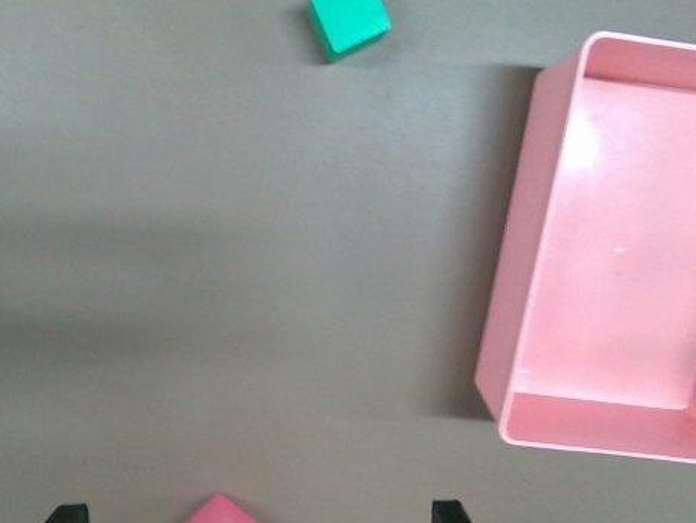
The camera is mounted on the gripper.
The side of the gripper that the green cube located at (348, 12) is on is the right.
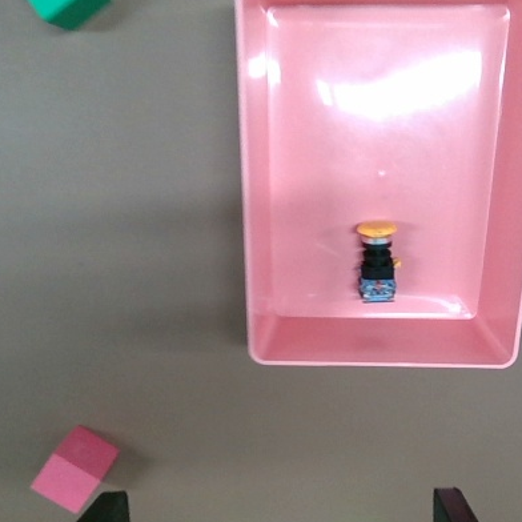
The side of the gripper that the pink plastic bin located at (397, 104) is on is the right.
